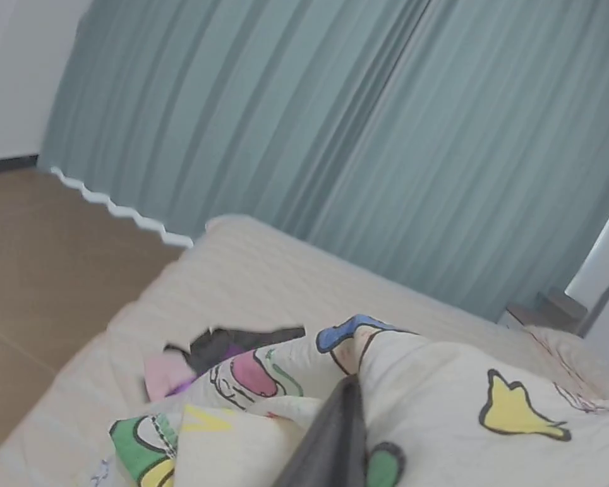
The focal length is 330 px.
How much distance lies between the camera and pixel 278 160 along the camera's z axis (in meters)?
1.601

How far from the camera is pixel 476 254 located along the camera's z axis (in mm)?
1670

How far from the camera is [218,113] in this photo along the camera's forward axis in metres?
1.554

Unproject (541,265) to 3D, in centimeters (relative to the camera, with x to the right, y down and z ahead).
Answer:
(144.0, 16.8, 168.2)

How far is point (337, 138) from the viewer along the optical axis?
152.1cm

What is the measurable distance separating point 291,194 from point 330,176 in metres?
0.217

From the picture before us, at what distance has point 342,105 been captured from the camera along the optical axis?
57.83 inches

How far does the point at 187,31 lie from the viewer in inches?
56.03

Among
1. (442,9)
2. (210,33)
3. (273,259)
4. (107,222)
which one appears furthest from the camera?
(107,222)

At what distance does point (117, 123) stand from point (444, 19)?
1.775m

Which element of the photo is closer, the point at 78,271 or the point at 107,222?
the point at 78,271

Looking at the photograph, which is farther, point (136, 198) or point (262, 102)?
point (136, 198)

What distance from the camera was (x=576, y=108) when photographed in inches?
52.37

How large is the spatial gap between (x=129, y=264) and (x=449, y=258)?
159.9 cm

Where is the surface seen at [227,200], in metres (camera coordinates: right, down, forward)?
(-0.401, -0.217, 1.700)

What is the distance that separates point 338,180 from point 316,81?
0.493 meters

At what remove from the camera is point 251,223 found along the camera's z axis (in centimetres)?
131.0

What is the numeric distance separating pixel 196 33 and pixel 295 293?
1367mm

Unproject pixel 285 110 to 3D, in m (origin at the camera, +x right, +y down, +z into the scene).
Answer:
(-0.108, -0.635, 1.516)

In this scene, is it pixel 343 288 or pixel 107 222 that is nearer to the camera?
pixel 343 288

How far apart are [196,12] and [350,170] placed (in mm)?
1119

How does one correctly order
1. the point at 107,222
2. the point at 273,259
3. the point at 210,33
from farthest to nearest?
the point at 107,222 → the point at 210,33 → the point at 273,259

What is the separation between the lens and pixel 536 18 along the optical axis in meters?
1.197
